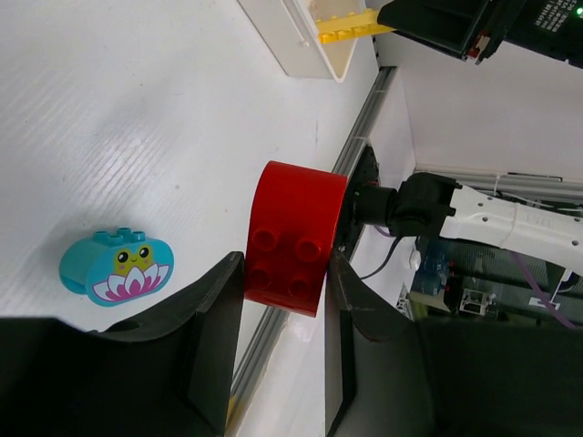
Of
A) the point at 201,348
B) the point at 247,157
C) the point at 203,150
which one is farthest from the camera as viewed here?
the point at 247,157

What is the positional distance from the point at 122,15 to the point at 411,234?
16.60 inches

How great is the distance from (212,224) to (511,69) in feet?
1.855

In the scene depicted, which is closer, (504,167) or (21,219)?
(21,219)

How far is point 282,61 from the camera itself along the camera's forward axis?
1.203ft

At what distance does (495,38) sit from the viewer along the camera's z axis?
0.882 ft

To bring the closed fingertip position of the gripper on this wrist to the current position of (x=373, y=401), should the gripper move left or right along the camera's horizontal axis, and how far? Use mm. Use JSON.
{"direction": "right", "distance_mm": 19}

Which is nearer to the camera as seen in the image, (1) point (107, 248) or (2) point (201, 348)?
(2) point (201, 348)

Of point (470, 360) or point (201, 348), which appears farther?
point (201, 348)

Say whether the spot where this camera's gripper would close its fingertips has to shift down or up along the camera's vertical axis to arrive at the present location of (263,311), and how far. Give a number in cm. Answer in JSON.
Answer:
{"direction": "down", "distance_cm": 8.9}

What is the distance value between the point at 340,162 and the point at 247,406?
347 millimetres

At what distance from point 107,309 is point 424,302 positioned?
4.326m

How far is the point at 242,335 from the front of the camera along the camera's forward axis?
0.392m

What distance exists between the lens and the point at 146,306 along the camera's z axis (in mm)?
279

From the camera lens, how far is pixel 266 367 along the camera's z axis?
1.410 ft

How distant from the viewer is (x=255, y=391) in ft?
1.363

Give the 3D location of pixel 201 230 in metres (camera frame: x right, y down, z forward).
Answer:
(-0.079, 0.008, 0.317)

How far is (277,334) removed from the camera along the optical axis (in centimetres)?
44.2

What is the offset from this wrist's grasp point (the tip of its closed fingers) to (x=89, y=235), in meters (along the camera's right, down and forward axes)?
(-0.126, -0.008, 0.083)

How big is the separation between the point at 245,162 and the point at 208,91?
0.078 meters

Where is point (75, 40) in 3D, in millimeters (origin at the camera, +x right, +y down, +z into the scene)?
(-127, -107, 208)

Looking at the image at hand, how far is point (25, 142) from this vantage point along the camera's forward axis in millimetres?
195

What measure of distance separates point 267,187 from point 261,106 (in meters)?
0.252

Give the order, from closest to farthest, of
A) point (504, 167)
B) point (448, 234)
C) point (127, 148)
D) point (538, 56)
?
point (127, 148)
point (448, 234)
point (538, 56)
point (504, 167)

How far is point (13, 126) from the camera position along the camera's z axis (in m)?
0.189

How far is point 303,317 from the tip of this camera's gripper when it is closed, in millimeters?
365

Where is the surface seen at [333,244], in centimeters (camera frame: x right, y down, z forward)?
(6.2, 3.3, 53.1)
